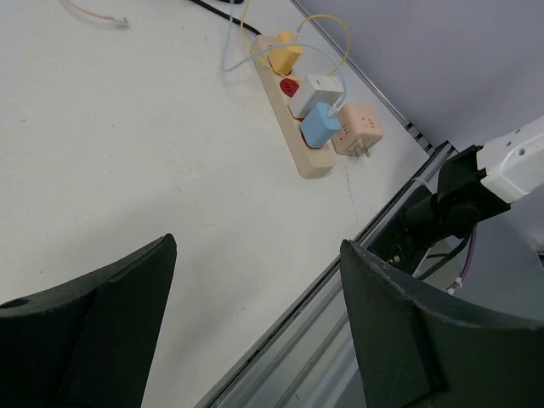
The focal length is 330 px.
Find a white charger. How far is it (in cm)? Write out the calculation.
Location: (318, 88)
Opposite edges: (288, 104), (339, 81)
Size in the image = √((339 - 288)² + (104 - 81)²) = 56 px
Actual size ≈ 7.6 cm
Distance = focal length · actual size / size in the image = 330 · 7.6 / 56 = 44.8 cm
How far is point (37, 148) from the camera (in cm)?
32.9
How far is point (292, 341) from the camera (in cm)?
35.4
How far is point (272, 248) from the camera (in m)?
0.396
